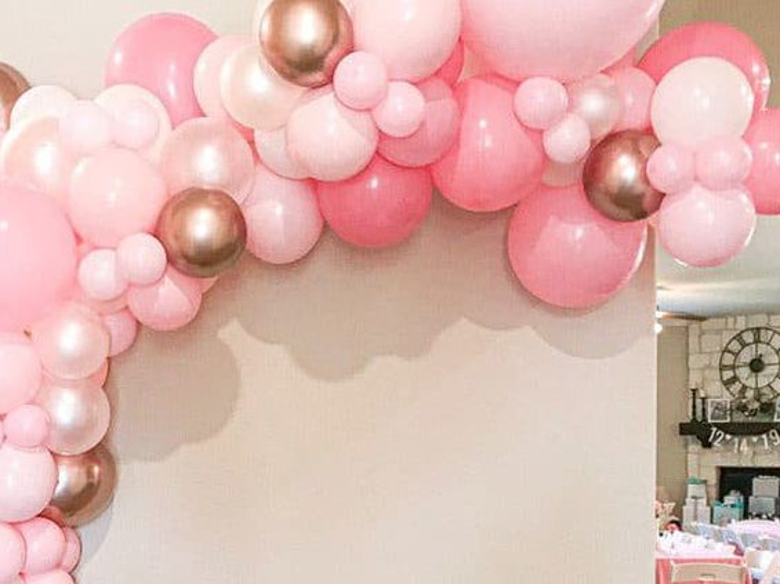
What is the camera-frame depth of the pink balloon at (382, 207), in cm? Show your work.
Edge pixels: (318, 197), (432, 197)
Actual span across the view: about 22.5 cm
Apparent span = 432 - 318 = 114 px
Focal length: about 1040 px
Distance from the camera = focal length * actual span / apparent span = 1040 * 22.5 / 114 = 205.3 cm
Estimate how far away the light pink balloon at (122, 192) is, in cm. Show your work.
Edge pixels: (66, 196), (166, 196)
Actual span across the view: about 18.4 cm
Apparent span = 166 - 66 = 100 px
Distance from the camera = focal length * actual span / apparent span = 1040 * 18.4 / 100 = 191.4 cm
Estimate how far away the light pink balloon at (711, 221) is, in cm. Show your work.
Edge pixels: (654, 223), (756, 223)
Actual span across the view: about 18.6 cm
Apparent span = 756 - 654 = 102 px
Distance from the camera = focal length * actual span / apparent span = 1040 * 18.6 / 102 = 189.6 cm
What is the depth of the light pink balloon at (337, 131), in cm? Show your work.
Edge pixels: (285, 136), (378, 136)
Actual span across the view: about 16.1 cm
Apparent span = 378 - 285 = 93 px
Distance from the camera = focal length * actual span / apparent span = 1040 * 16.1 / 93 = 180.0 cm
